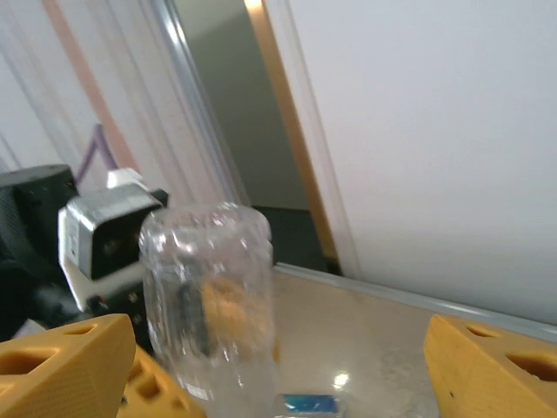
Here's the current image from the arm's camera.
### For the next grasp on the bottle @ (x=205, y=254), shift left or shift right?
left

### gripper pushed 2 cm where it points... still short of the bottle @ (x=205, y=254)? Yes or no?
yes

